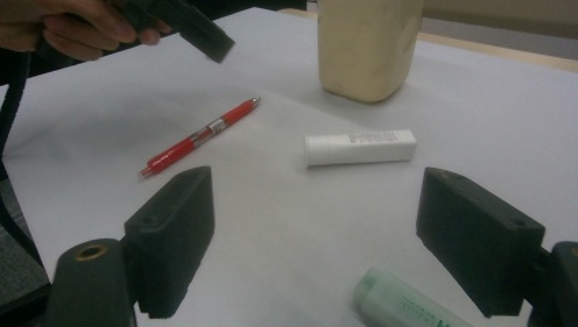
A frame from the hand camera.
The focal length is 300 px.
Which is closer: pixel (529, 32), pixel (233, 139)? pixel (233, 139)
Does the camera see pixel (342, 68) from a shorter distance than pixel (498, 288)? no
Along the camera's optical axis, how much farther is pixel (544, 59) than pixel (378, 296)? Looks like 25.7 cm.
